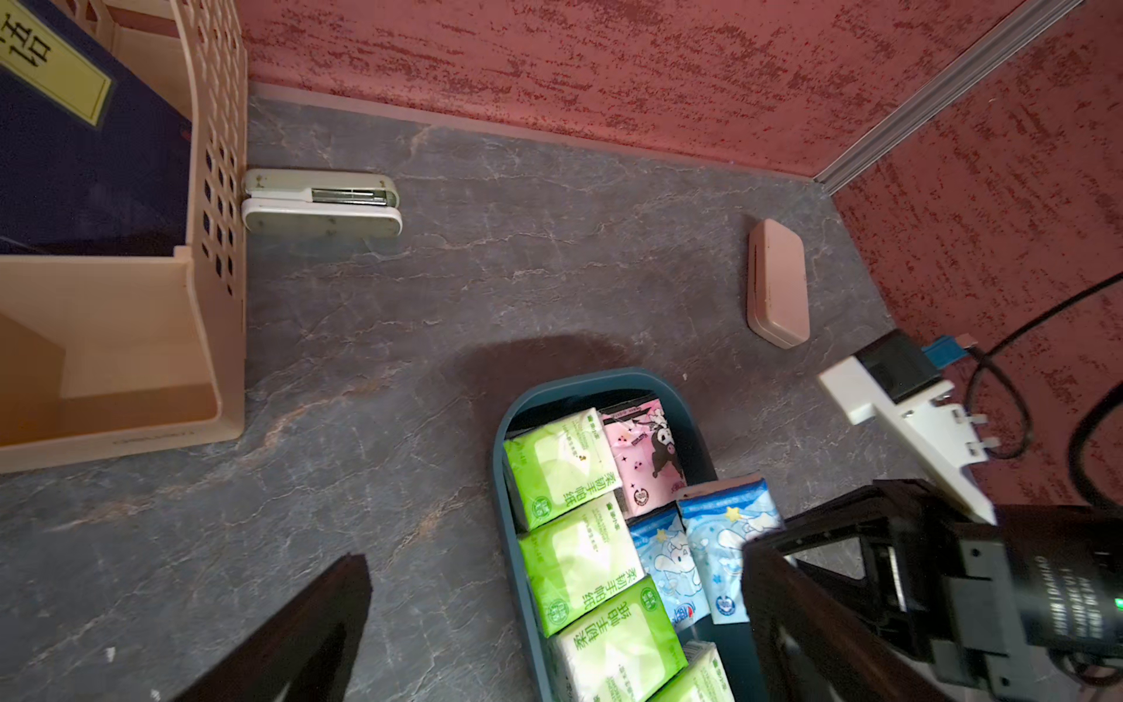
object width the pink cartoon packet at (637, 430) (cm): 5
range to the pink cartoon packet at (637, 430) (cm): 29
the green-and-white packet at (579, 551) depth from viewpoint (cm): 24
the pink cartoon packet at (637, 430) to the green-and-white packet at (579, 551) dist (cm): 9
